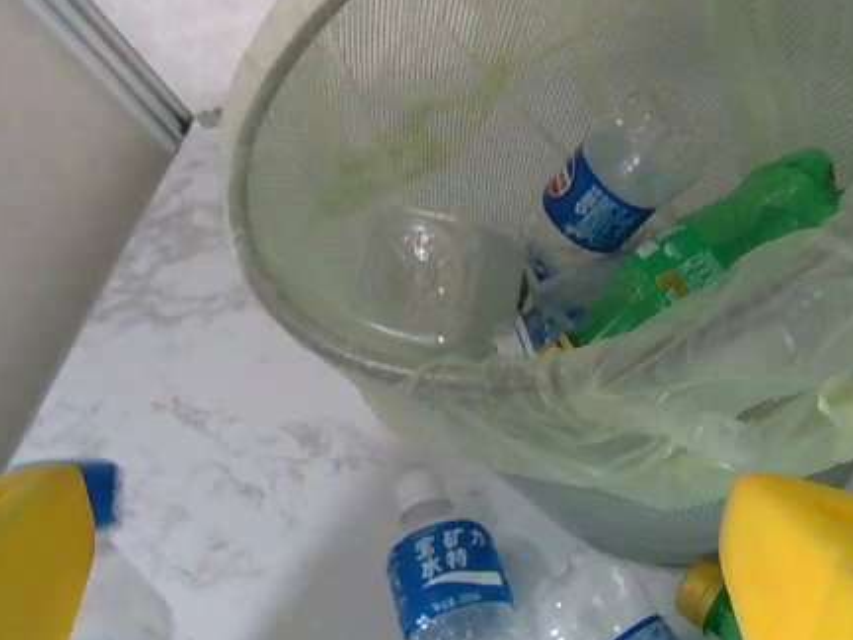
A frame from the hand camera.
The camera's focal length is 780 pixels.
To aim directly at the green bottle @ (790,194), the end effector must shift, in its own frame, down.
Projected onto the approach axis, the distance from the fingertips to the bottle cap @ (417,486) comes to 28.6 cm.
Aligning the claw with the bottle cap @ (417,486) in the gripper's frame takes 0.5 cm right and 27.3 cm down.
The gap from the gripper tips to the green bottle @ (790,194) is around 30.6 cm.
